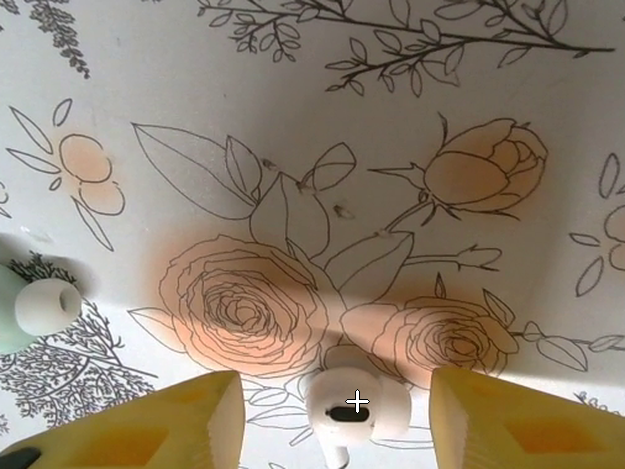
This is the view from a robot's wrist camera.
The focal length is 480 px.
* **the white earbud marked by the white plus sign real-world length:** 2 centimetres
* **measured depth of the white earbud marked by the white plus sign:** 9 centimetres
